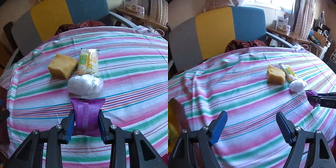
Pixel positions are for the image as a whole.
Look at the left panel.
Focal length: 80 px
The 3D distance between the yellow-and-white wrapped snack bar at column 88, row 62 and the spot at column 102, row 113 comes to 0.133 m.
The yellow-and-white wrapped snack bar at column 88, row 62 lies at roughly 0.193 m from the camera.
The yellow sponge-like block at column 62, row 68 appears at a camera distance of 0.190 m.
From where the picture was taken, the spot at column 78, row 131 is about 0.095 m away.
The image puts the striped cloth at column 139, row 77 at a depth of 0.165 m.
The spot at column 102, row 113 and the spot at column 102, row 32 differ in depth, and the closer of them is the spot at column 102, row 113.
Out of the spot at column 36, row 119 and the spot at column 95, row 139, the one further from the camera is the spot at column 36, row 119.
